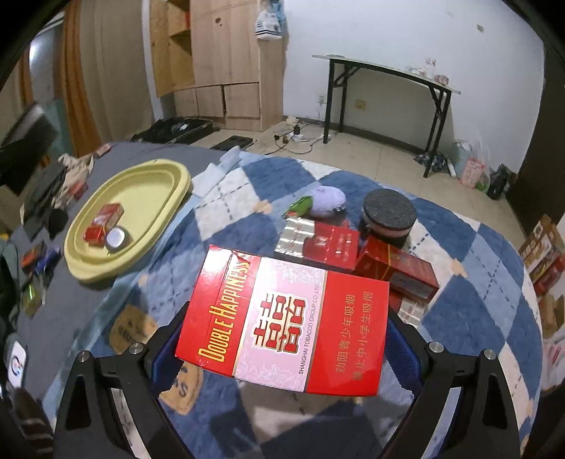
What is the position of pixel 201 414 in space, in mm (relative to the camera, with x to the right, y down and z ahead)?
(-92, 191, 179)

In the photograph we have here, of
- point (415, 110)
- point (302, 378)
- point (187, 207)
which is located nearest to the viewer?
point (302, 378)

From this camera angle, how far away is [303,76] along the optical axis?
1599 mm

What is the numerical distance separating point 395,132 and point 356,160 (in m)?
0.651

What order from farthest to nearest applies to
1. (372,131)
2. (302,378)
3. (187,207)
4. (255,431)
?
(372,131) > (187,207) > (255,431) > (302,378)

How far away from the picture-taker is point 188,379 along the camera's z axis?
0.203 meters

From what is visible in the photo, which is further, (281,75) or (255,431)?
(281,75)

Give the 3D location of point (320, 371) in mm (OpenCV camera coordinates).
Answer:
(15, 50, 76)

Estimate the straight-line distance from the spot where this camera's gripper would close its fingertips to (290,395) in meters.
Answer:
0.142

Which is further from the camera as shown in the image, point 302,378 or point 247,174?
point 247,174

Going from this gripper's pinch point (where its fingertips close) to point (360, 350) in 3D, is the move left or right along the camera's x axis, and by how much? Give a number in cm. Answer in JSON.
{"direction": "right", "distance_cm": 3.1}

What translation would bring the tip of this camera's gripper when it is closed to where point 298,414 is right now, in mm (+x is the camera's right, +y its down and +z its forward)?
(16, 143, 52)

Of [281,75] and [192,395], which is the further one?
[281,75]

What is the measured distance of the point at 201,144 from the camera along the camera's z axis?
166.6 cm

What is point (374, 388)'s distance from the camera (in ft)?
0.237

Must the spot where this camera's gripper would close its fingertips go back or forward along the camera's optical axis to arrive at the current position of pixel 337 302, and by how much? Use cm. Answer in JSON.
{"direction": "back", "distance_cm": 3.9}

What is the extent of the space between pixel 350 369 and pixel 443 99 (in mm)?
1987

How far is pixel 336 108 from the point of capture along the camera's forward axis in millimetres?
1704

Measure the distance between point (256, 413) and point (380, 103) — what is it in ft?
7.032

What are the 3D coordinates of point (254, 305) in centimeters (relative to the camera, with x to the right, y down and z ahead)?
(-1.2, 2.4, 8.7)

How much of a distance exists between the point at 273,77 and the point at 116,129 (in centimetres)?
158.4

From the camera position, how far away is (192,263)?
320 millimetres

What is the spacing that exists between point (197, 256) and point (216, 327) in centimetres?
26.9

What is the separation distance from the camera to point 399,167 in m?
1.439

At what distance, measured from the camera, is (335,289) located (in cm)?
9.2

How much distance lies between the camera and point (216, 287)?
9.0cm

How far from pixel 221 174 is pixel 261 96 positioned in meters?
1.577
